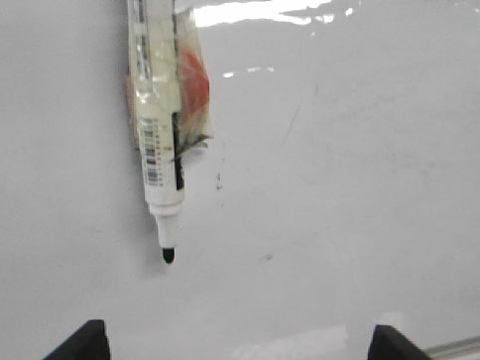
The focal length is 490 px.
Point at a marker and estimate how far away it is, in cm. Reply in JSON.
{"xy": [152, 19], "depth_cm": 15.4}
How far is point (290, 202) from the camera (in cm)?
21.0
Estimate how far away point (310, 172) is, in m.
0.21
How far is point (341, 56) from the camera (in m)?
0.19
